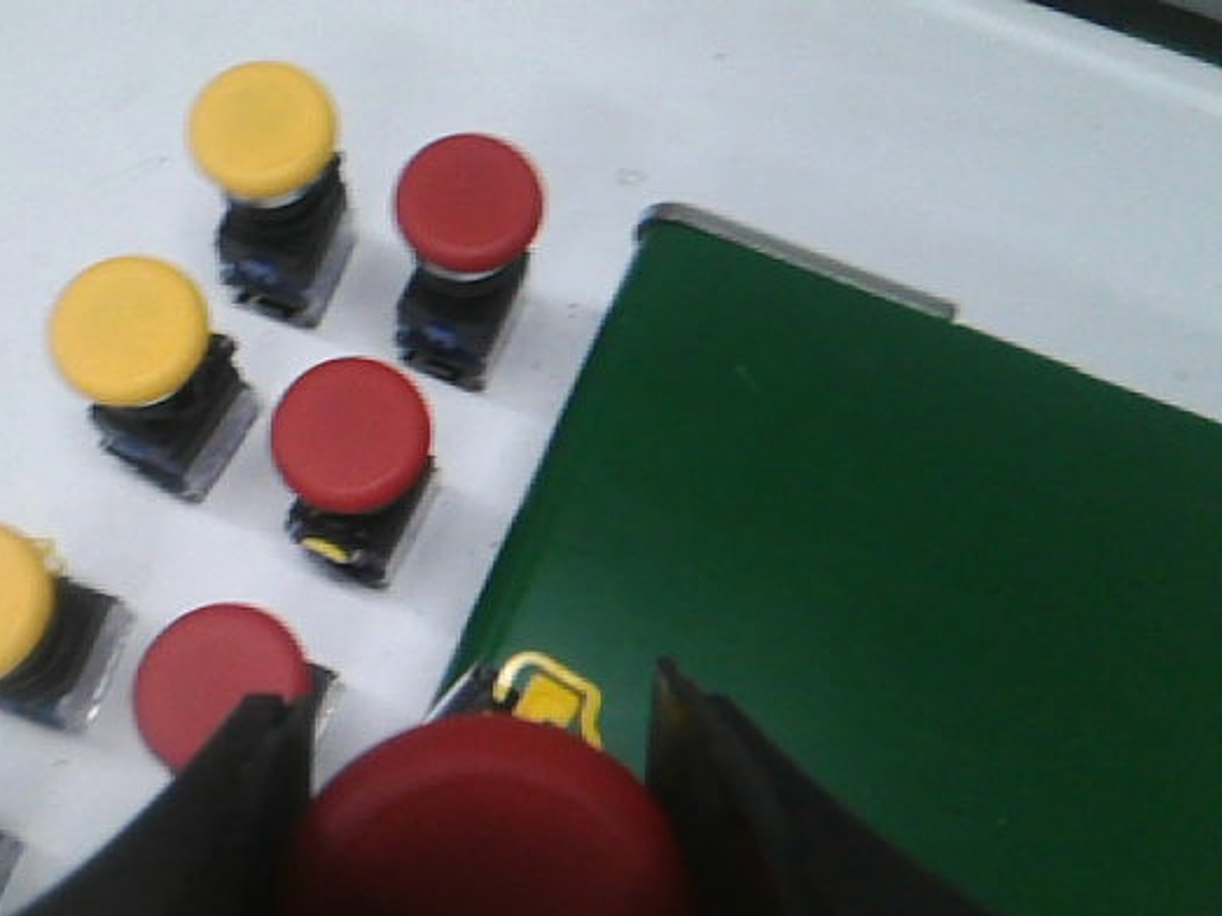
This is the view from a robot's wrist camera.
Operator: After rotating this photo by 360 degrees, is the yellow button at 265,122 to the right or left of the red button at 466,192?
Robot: Left.
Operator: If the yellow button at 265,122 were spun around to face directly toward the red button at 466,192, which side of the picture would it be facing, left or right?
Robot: Right.
